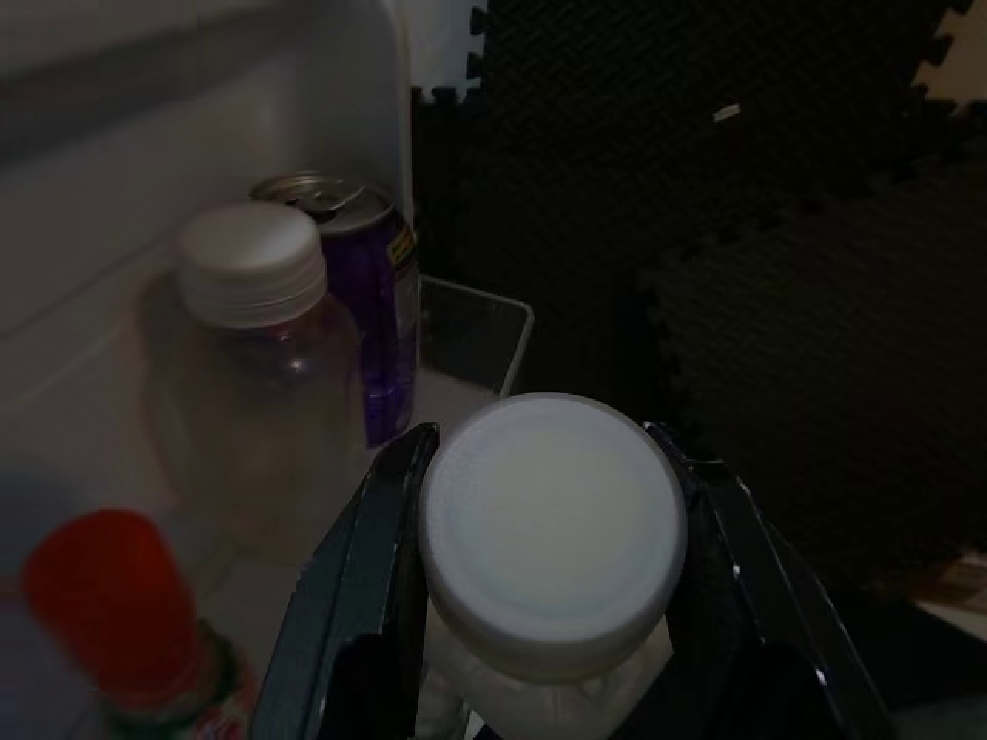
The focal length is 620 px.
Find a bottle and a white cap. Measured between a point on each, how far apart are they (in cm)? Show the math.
Bottle: pixel (262, 346), depth ≈ 21.1 cm
White cap: pixel (252, 265), depth ≈ 19.3 cm
Offset in the image plane ≈ 2.5 cm
Depth offset = 21.1 - 19.3 = 1.8 cm
Total distance = sqrt(offset in the image plane^2 + depth offset^2) = sqrt(2.5^2 + 1.8^2) = 3.1 cm
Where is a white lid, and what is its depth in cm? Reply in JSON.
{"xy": [552, 512], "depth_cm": 8.1}
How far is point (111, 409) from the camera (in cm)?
21.7
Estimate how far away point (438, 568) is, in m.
0.076
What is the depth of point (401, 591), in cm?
6.9
